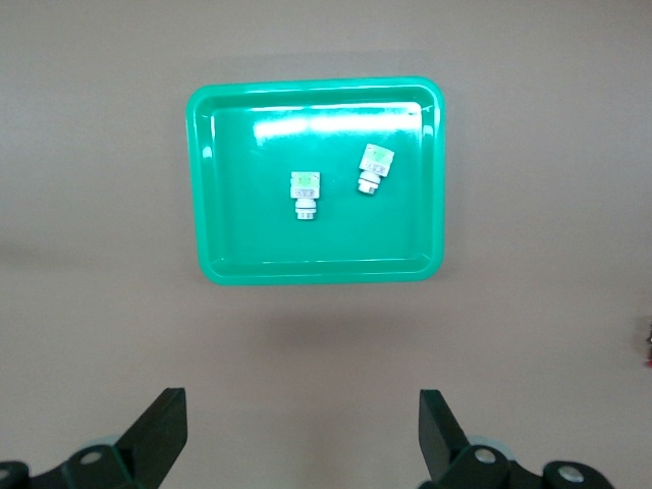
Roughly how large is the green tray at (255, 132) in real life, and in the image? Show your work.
Physical span: about 33.1 cm
Opposite edges: (191, 185), (443, 177)
Span in the image = sqrt((443 - 191)^2 + (185 - 177)^2) = 252 px
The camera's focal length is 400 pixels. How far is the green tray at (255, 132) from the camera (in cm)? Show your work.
Distance = focal length * physical span / span in the image = 400 * 33.1 / 252 = 52.5 cm
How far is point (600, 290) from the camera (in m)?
0.560
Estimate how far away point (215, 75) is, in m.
0.524
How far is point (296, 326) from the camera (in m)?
0.582
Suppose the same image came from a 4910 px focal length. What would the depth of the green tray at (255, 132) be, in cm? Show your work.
Distance = focal length * physical span / span in the image = 4910 * 33.1 / 252 = 644.9 cm
